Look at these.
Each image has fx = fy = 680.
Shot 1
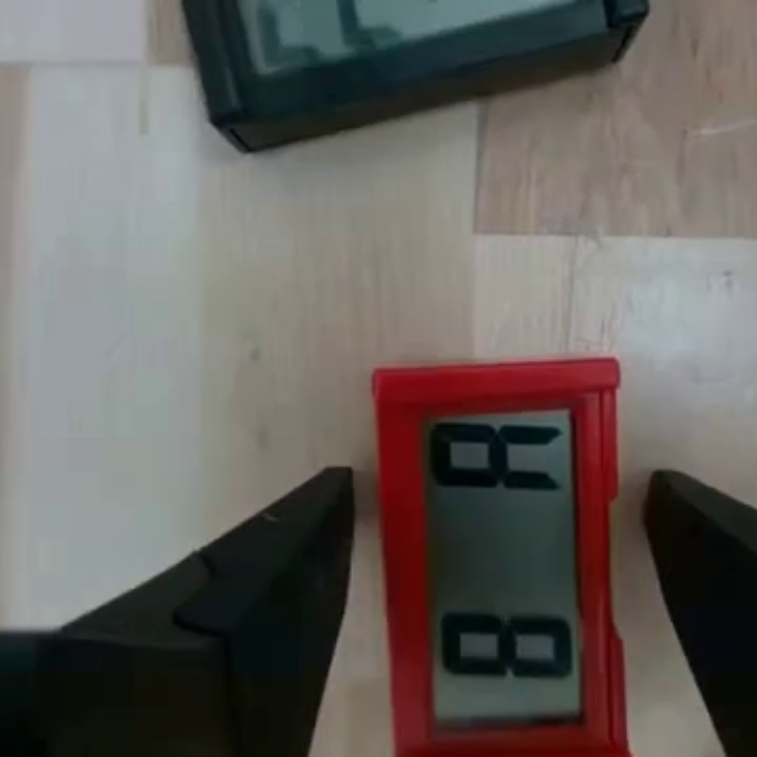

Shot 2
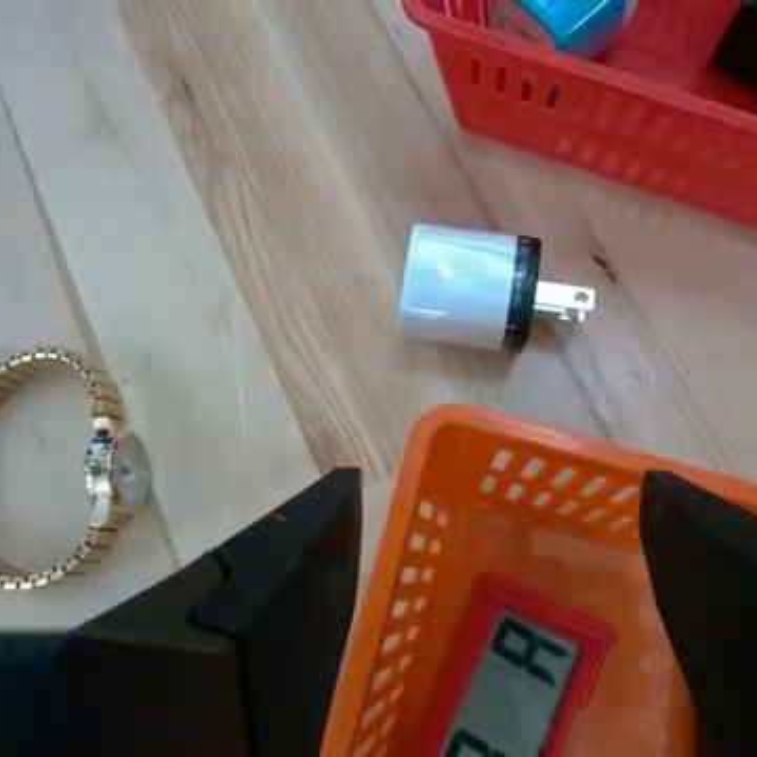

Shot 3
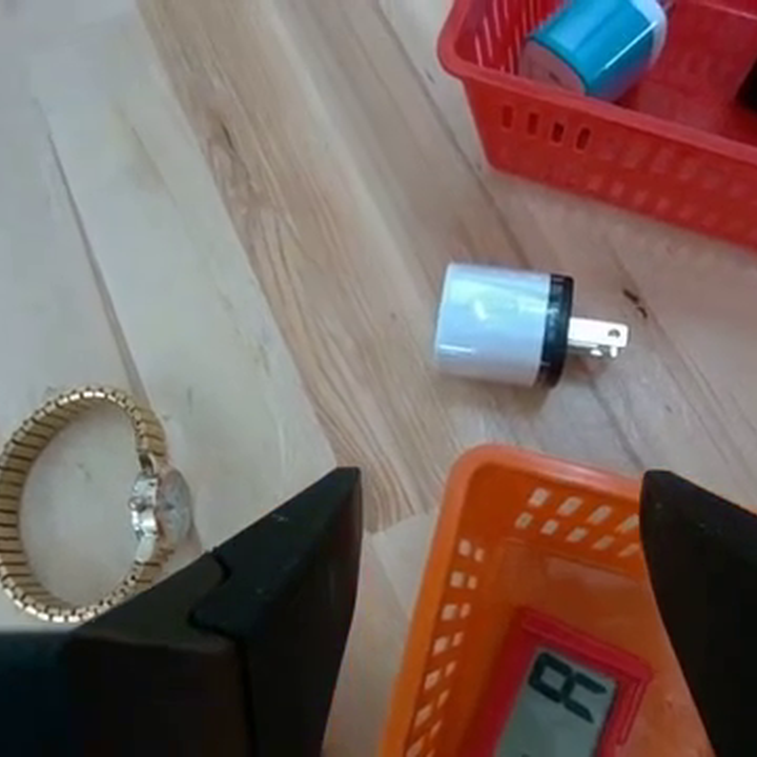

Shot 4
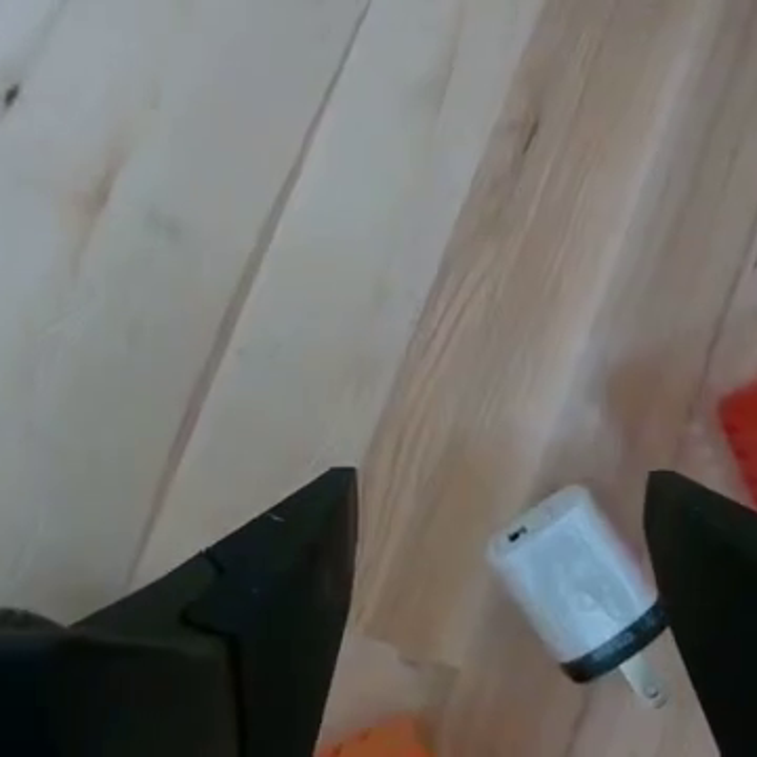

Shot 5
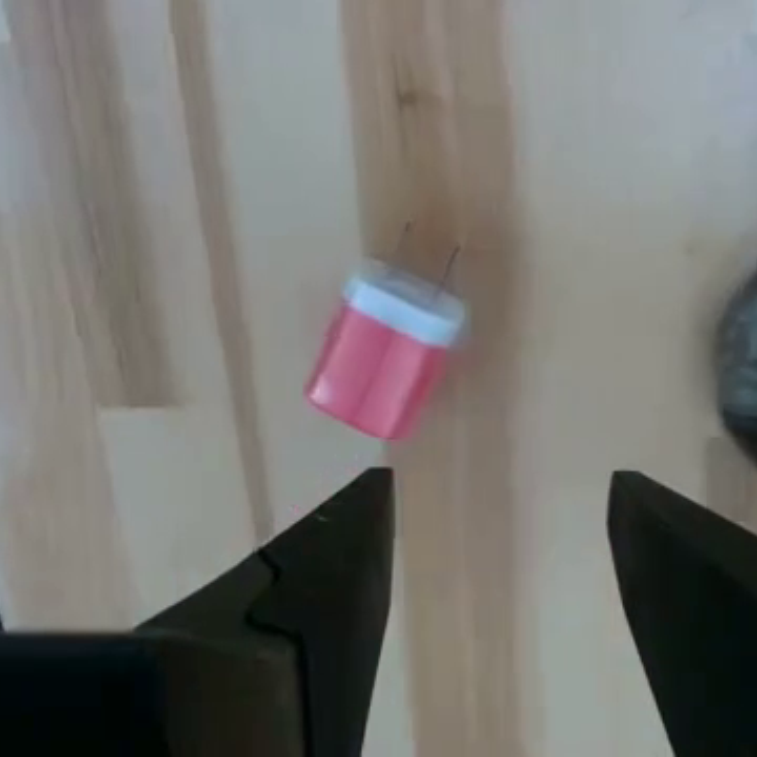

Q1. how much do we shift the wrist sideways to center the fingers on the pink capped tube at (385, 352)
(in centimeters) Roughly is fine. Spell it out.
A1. left two centimetres

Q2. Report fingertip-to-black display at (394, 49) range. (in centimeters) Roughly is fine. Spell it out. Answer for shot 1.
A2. seven centimetres

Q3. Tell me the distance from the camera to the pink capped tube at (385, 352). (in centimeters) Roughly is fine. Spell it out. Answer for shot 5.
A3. sixteen centimetres

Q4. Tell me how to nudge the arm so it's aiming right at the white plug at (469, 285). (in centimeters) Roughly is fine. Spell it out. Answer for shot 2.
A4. left zero centimetres; up two centimetres

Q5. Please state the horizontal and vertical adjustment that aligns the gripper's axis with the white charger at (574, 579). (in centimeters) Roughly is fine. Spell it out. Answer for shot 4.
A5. right two centimetres; down four centimetres

